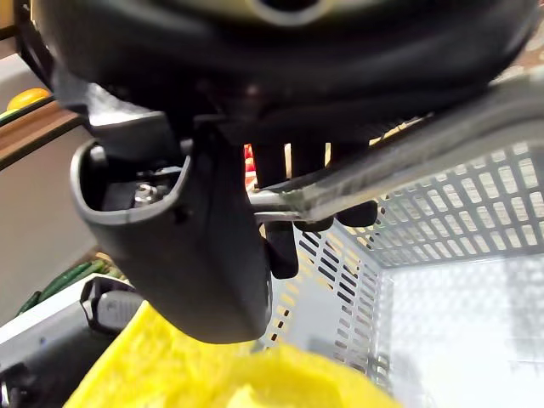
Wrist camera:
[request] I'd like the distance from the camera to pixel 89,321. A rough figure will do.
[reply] 144 mm
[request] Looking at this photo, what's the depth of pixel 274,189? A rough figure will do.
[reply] 86 mm
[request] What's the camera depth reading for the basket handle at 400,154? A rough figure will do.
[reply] 61 mm
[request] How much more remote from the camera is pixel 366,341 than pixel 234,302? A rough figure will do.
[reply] 247 mm
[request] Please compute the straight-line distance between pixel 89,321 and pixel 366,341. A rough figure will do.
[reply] 300 mm
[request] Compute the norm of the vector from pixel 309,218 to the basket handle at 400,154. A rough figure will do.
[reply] 33 mm
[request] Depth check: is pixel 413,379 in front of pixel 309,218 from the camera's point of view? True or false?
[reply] false
